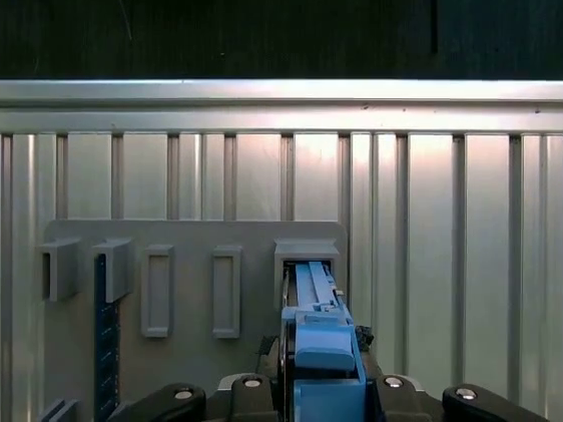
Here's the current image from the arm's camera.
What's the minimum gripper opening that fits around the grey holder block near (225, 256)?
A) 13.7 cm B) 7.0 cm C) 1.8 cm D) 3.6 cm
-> C)
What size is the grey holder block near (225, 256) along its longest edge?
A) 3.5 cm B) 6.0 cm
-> B)
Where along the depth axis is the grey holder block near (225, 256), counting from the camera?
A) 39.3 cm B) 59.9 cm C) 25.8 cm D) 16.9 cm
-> C)
